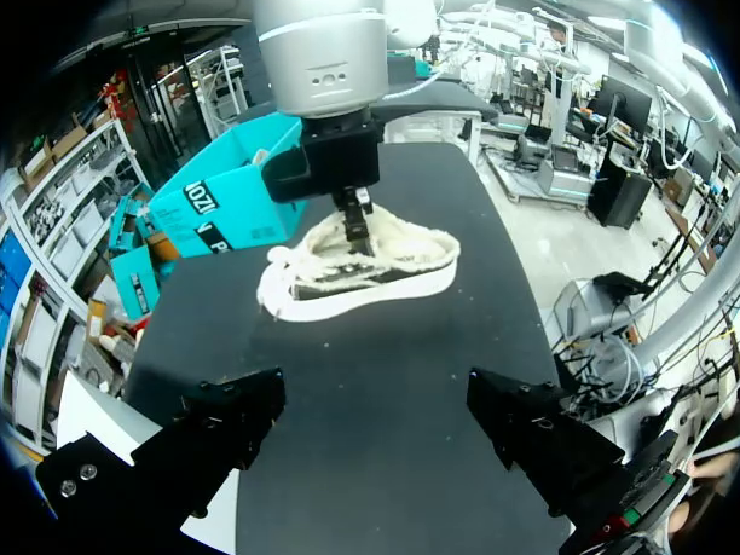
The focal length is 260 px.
- Let me know the depth of the point at (435, 206).
1. 1.389 meters 2. 0.791 meters 3. 0.257 meters 4. 0.451 meters
- 4.
- I need to know which is nearer the camera, the point at (232, 236) or the point at (526, 321).
1. the point at (232, 236) 2. the point at (526, 321)
- 2.
- Find the depth of the point at (335, 308).
1. 0.654 meters 2. 0.069 meters 3. 0.308 meters 4. 0.145 meters
- 3.
- What's the distance to the point at (427, 364) from the camera position?
1. 0.082 meters 2. 0.270 meters 3. 0.149 meters
- 2.
- Estimate how far from the lens the point at (444, 347) is.
1. 0.155 meters 2. 0.086 meters 3. 0.508 meters 4. 0.281 meters
- 4.
- In this picture, how far from the camera is the point at (532, 231)?
1. 2.376 meters 2. 0.510 meters 3. 1.423 meters 4. 0.852 meters
- 3.
